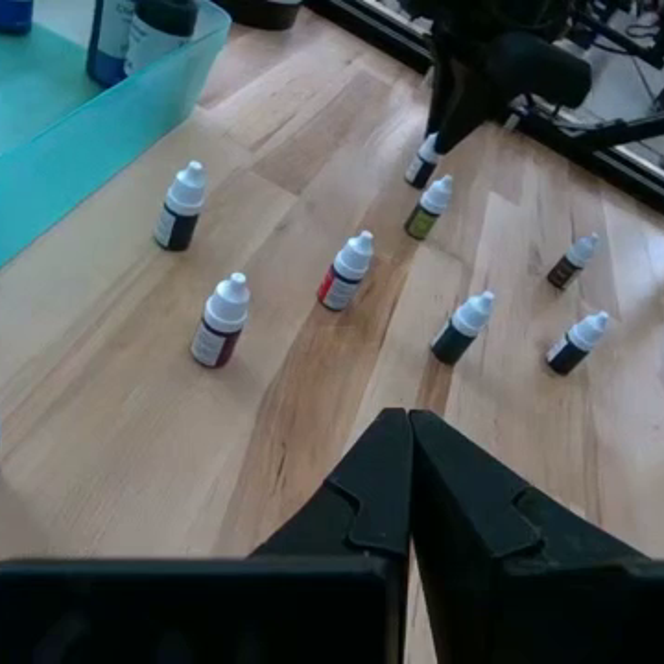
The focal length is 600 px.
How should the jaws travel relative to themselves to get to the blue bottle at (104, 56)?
left 6.7 inches, up 3.7 inches, forward 12.1 inches
